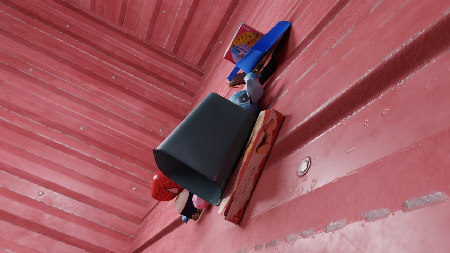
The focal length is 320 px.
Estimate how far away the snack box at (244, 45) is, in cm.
118.2
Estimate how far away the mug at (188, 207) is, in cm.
107.6
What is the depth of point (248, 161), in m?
0.736
